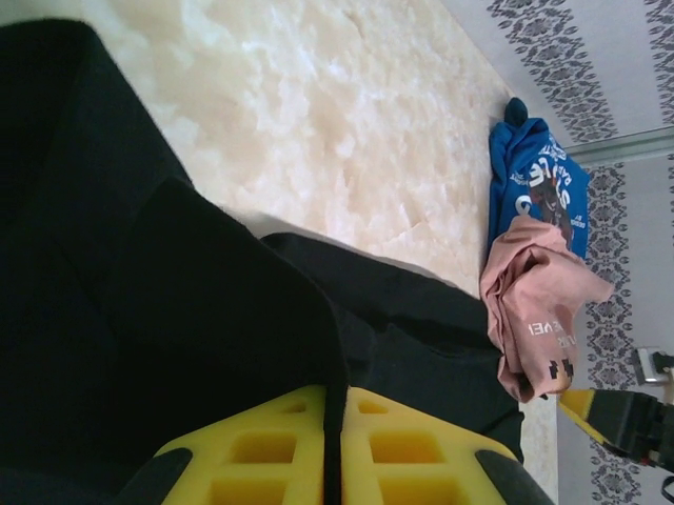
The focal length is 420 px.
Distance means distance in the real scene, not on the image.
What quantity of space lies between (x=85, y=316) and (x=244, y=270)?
10.4cm

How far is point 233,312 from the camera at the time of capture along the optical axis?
106 millimetres

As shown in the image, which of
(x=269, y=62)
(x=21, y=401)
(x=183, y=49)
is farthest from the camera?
(x=269, y=62)

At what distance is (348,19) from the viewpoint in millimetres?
320

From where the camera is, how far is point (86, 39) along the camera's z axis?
0.17 metres

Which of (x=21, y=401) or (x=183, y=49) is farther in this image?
(x=183, y=49)

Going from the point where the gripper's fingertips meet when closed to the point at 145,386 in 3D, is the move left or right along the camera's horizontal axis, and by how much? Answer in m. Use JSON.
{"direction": "left", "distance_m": 0.076}

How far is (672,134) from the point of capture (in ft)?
2.30

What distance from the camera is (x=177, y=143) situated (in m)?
0.21

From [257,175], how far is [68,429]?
0.510 ft

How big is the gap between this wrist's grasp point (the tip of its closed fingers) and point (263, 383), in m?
0.02

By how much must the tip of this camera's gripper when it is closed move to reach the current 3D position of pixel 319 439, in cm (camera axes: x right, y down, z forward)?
(-0.3, -0.5, -2.7)

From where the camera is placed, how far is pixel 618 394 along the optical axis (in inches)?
16.99

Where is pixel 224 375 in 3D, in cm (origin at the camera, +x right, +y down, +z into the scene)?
(-3.0, 3.4, 11.7)

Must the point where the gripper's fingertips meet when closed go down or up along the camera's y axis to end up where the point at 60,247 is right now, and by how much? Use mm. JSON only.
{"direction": "up", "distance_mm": 38}

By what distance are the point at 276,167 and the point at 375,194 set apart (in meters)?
0.10

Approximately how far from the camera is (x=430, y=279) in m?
0.38

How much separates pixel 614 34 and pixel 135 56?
55.4cm

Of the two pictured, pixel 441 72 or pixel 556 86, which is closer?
pixel 441 72

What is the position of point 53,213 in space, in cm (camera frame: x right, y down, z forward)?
(-10.8, -1.7, 15.9)

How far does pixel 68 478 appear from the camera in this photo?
0.16m

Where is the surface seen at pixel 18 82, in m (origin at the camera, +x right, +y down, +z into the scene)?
(-0.117, -0.065, 0.153)

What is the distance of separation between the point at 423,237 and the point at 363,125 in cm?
12.3

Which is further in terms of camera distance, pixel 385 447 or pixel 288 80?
pixel 288 80

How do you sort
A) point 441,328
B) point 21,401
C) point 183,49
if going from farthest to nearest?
1. point 441,328
2. point 183,49
3. point 21,401

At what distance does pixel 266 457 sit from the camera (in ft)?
0.24

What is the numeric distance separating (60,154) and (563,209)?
644 millimetres
